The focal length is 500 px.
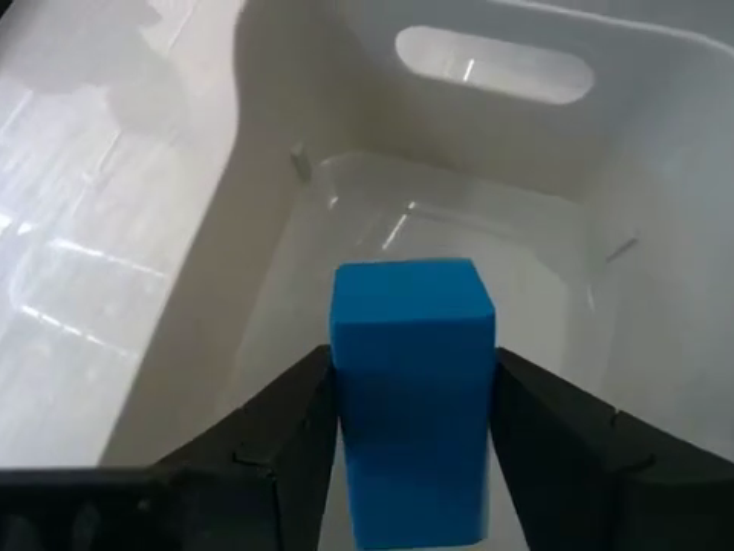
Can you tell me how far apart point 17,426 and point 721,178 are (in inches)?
10.19

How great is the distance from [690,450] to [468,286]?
0.160 ft

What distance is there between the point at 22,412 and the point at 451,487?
180 millimetres

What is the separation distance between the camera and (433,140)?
0.20 m

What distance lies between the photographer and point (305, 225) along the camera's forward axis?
207 millimetres

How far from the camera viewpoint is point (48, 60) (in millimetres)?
254

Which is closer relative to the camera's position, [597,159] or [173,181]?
[597,159]

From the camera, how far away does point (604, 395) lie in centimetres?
18.2

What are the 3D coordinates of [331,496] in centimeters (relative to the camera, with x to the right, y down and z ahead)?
(-1.3, 7.9, 17.7)

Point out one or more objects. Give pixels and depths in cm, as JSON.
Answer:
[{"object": "blue block", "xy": [410, 389], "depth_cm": 9.7}]

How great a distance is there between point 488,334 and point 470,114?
0.11 m

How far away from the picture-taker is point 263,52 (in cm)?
15.0

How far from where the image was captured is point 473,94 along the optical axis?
0.17 m

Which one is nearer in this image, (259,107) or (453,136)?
(259,107)

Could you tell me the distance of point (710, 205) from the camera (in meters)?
0.14

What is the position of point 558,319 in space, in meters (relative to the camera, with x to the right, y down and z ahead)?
(0.075, 0.017, 0.192)

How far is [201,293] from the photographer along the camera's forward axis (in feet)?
0.48

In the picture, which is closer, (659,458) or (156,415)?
(659,458)
